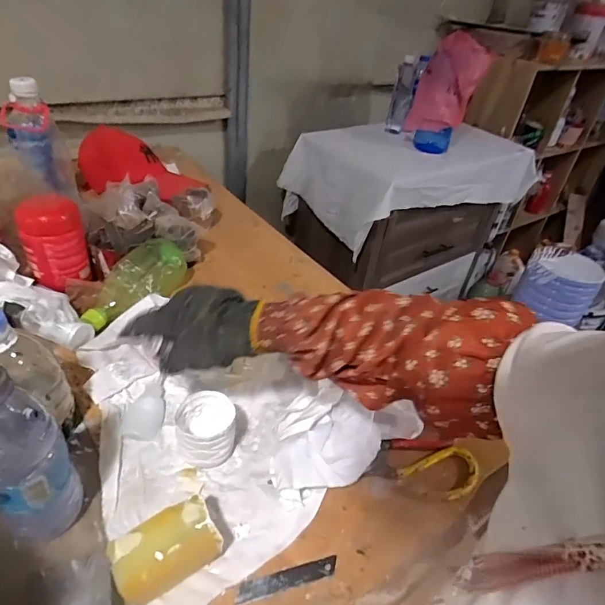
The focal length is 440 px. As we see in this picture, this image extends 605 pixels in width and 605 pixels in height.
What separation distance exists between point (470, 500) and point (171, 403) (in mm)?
366

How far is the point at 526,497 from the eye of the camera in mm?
233

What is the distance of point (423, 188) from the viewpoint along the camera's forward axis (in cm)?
119.2

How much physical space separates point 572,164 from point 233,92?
160.4 centimetres

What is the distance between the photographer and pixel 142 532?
38.4 centimetres

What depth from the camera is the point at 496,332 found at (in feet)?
1.058

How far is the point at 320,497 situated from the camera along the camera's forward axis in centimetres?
47.3

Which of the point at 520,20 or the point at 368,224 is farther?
the point at 520,20

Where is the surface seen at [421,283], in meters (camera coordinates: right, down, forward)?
(0.430, -0.070, 1.590)

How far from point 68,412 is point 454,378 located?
1.356 ft

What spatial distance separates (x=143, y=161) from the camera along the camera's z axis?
961 mm

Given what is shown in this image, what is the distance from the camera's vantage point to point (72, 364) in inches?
22.44

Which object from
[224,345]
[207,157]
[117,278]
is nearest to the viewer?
[224,345]

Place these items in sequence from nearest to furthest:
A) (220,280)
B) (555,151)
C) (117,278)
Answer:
(117,278) → (220,280) → (555,151)

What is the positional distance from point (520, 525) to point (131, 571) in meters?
0.305

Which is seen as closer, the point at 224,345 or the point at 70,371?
the point at 224,345

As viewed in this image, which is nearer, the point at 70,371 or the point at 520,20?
the point at 70,371

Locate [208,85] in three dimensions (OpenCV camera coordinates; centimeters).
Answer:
(-30.5, -70.5, 142.4)

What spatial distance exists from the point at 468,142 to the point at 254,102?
0.694m

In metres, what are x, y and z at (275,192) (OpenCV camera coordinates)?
(-0.095, -0.381, 1.519)

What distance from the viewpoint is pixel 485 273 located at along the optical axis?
2.084 m

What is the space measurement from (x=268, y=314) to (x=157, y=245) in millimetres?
353

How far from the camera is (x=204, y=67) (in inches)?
52.82
